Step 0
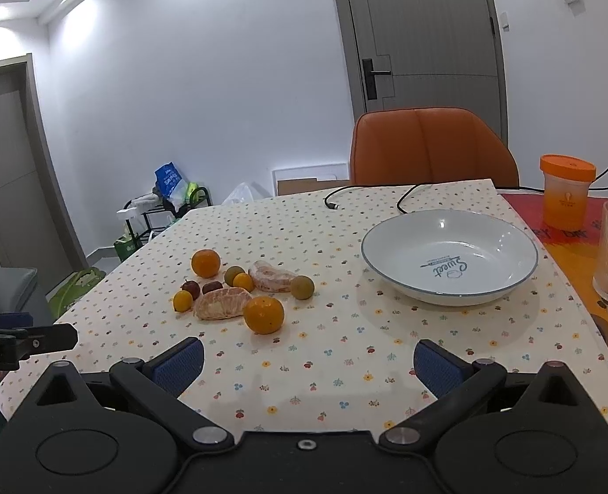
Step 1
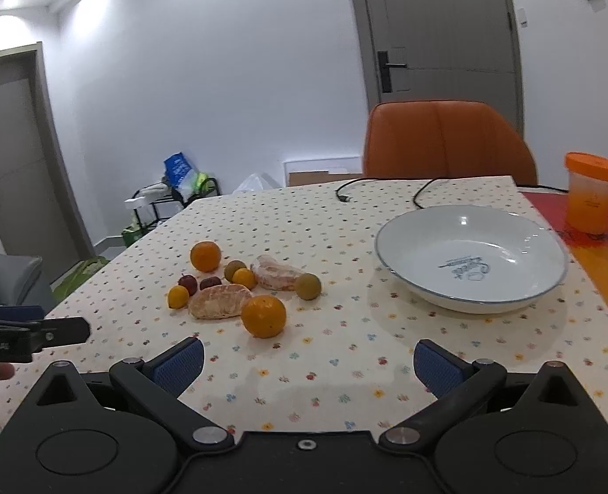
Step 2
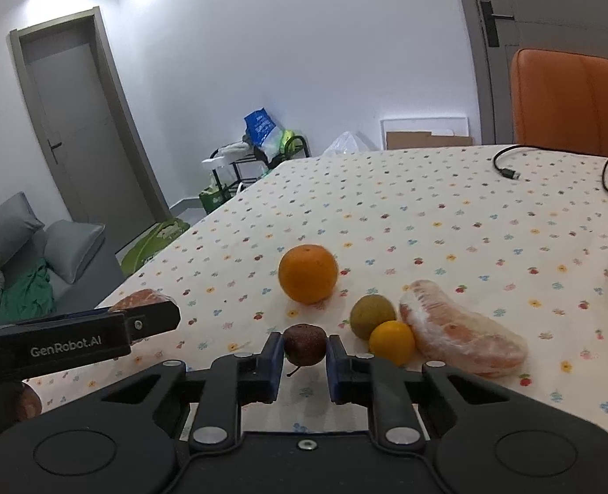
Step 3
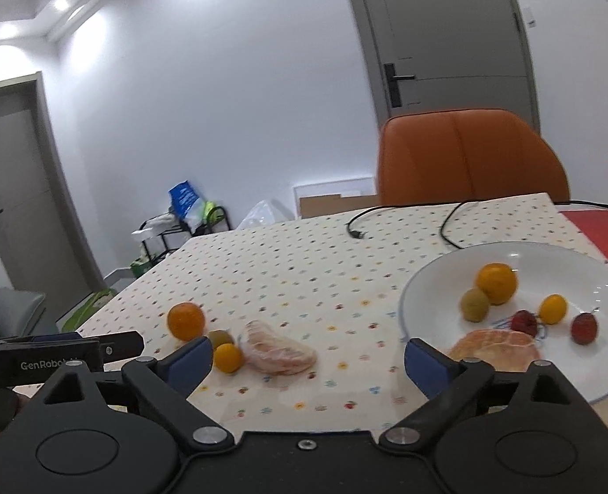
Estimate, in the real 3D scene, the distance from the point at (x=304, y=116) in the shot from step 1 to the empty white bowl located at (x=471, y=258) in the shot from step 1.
around 1641 millimetres

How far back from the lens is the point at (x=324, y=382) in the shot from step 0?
around 250 millimetres

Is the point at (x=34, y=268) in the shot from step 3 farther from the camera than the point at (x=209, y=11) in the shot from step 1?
yes

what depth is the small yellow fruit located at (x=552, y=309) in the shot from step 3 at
around 204 millimetres

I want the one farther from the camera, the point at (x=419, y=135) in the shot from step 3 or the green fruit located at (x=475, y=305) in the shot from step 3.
the point at (x=419, y=135) in the shot from step 3

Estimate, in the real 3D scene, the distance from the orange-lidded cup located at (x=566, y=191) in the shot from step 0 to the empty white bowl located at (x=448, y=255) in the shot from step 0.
around 240 millimetres

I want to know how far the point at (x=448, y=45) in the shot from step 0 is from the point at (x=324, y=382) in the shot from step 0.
around 1846 millimetres

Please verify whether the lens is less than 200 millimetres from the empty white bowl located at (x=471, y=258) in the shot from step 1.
no

